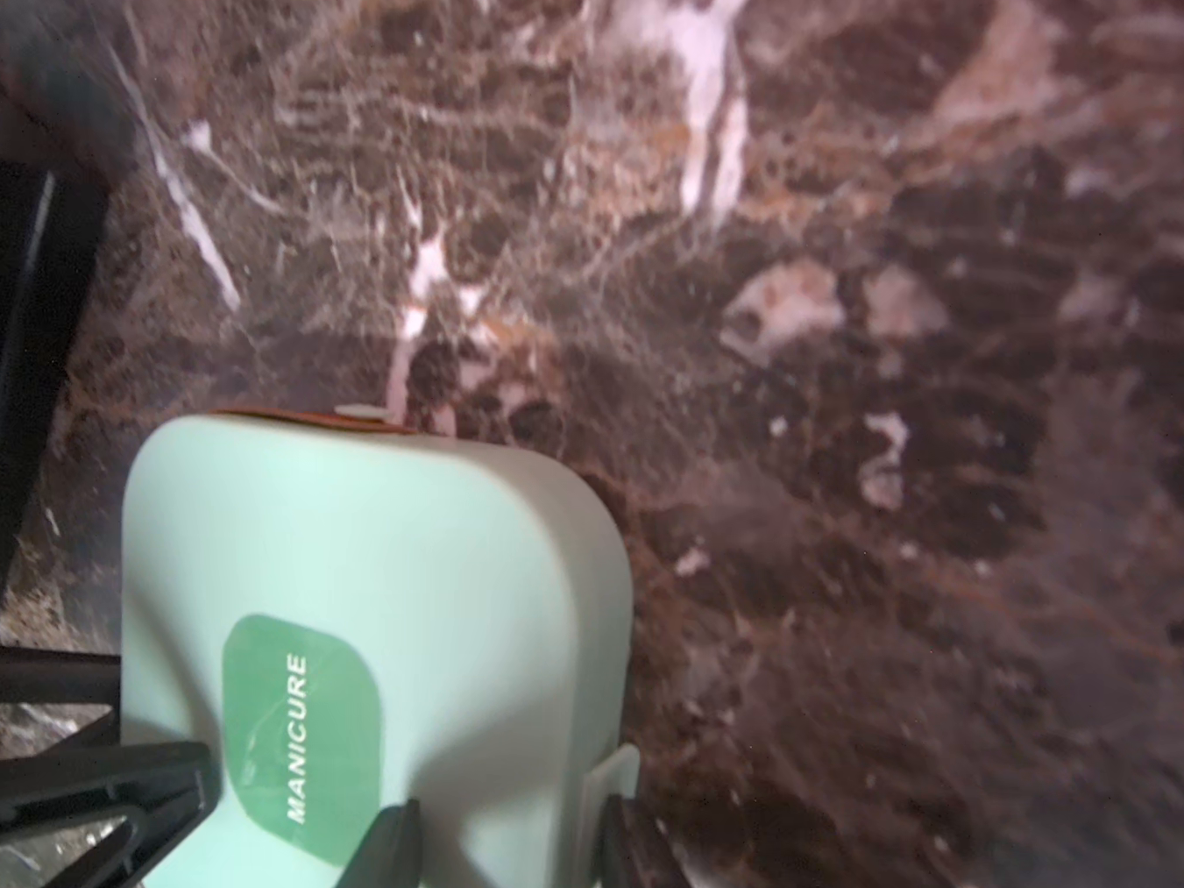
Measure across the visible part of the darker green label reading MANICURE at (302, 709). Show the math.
Real span: about 3.9 cm
Endpoints: (302, 627), (302, 849)
Apparent span = 849 - 627 = 222 px
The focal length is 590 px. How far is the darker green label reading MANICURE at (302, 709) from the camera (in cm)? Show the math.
Depth = focal length * real span / apparent span = 590 * 3.9 / 222 = 10.4 cm
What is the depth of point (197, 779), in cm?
11.8
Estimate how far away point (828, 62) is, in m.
0.085
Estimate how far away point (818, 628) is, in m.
0.092
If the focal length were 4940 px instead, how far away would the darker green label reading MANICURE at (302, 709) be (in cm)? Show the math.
Depth = focal length * real span / apparent span = 4940 * 3.9 / 222 = 86.8 cm
